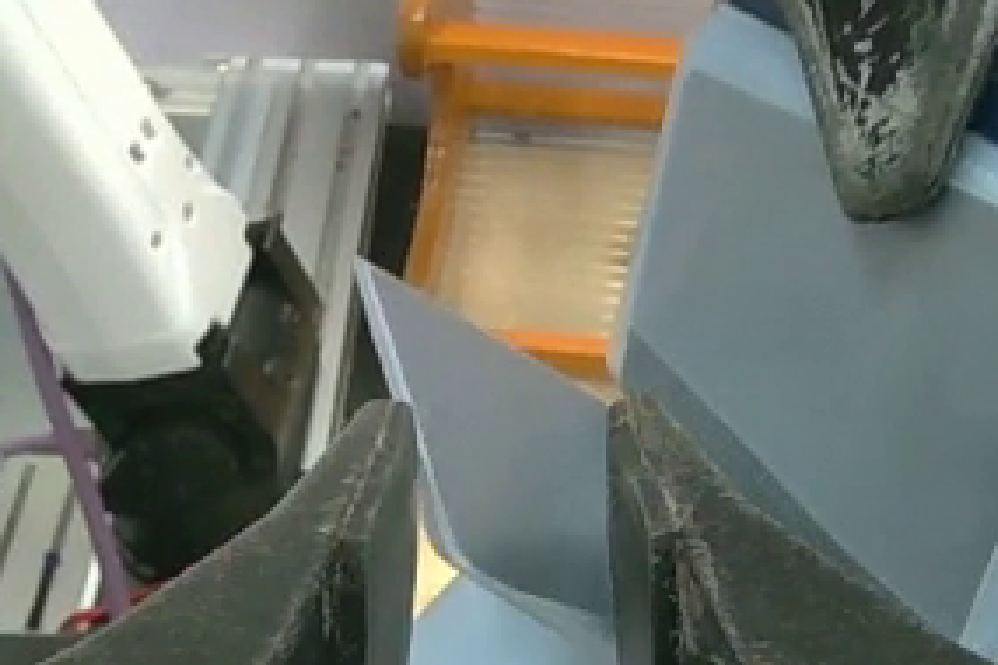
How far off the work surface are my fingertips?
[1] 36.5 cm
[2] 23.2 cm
1
